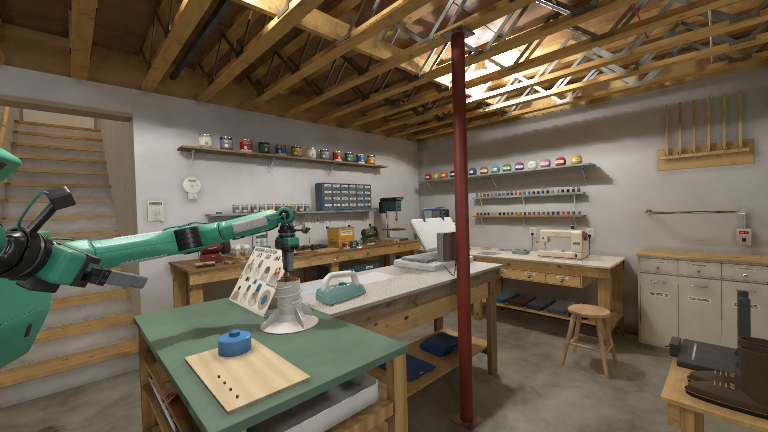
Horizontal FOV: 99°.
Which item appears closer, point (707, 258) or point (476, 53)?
point (476, 53)

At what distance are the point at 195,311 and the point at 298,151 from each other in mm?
2293

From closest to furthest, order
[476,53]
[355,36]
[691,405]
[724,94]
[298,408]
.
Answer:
1. [298,408]
2. [691,405]
3. [355,36]
4. [476,53]
5. [724,94]

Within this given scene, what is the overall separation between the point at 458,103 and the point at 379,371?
1.777 m

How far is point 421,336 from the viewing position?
331.9 cm

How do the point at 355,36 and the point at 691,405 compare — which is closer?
the point at 691,405

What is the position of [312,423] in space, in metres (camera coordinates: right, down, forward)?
(-0.193, 0.561, 0.885)

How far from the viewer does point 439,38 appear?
1996mm

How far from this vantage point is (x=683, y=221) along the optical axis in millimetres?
2919

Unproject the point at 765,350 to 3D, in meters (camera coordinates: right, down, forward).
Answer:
(1.343, 0.474, 1.152)

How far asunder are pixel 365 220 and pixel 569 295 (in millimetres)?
2546

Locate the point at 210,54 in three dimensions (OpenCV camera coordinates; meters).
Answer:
(-1.394, -1.298, 2.631)

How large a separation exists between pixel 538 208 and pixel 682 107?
4.992 feet

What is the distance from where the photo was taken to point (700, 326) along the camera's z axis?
2.595 meters

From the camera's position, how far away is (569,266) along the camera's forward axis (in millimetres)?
3006

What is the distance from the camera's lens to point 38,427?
2.040 meters

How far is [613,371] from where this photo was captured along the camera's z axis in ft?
8.274

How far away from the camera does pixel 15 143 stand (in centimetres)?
412.4

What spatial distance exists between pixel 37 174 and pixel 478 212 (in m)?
5.440

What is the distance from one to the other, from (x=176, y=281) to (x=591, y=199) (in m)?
4.047

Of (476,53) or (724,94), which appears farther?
(724,94)

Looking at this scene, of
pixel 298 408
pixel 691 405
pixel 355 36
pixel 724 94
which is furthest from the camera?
pixel 724 94

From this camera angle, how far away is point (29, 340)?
0.794 m
